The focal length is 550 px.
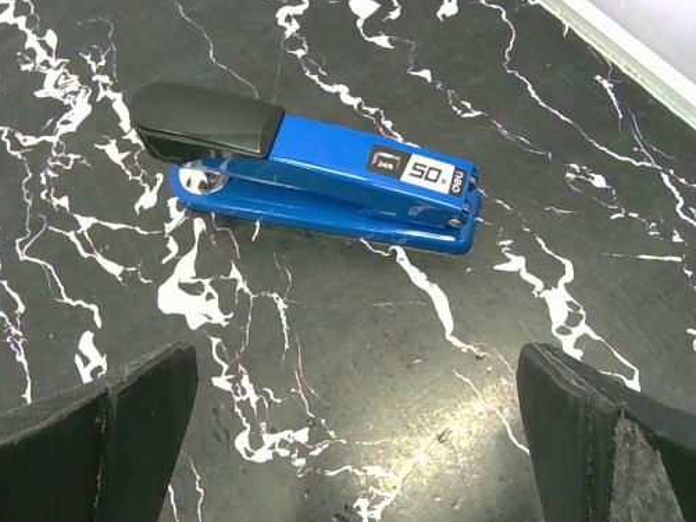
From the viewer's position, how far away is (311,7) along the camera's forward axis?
1.053 ft

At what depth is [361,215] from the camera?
248mm

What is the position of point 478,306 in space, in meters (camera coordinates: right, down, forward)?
(0.056, 0.019, 0.230)

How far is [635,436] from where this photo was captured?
0.08 meters

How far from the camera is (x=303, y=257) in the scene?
0.26 m

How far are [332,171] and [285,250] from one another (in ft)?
0.18

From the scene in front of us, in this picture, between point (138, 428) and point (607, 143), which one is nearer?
point (138, 428)

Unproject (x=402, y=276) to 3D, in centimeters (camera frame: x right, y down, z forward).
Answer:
(2.4, 0.7, 24.2)

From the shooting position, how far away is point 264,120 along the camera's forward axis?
22.5 cm

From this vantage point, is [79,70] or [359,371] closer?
[359,371]

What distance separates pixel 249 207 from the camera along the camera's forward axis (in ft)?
0.86

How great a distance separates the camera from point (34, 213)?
297mm

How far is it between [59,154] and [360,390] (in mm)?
214

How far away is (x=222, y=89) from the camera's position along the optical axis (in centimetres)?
30.8

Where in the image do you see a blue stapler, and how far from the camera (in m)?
(317,177), 0.225 m

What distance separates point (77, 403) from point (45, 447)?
0.67 inches

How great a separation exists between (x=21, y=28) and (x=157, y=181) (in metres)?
0.16

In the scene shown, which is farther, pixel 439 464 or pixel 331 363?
pixel 331 363
